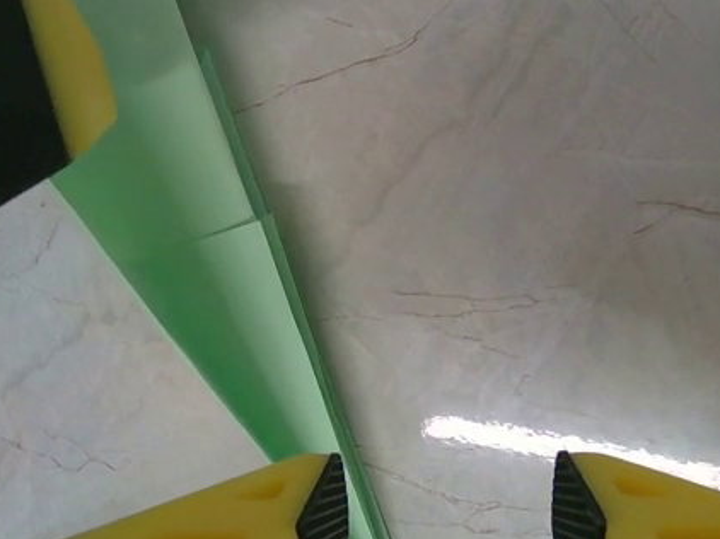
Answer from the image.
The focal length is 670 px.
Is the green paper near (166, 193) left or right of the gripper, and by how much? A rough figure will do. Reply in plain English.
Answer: Approximately 7 centimetres to the left.
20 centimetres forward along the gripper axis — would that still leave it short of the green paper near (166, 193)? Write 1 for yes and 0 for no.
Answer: 0
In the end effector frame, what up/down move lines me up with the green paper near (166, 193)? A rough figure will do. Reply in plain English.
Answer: Go 1 centimetre up.
